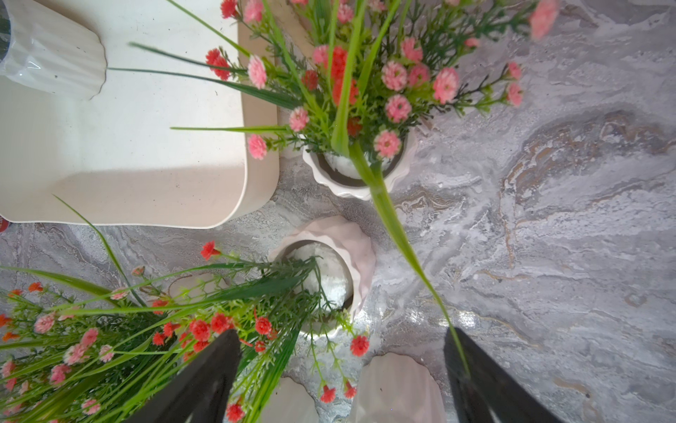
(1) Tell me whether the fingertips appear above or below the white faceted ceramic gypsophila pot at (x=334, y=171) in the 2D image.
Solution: Below.
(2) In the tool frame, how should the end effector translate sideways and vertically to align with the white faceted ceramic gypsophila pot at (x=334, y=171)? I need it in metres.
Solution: Left 0.005 m; up 0.025 m.
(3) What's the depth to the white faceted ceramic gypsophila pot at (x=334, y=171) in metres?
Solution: 0.197 m.
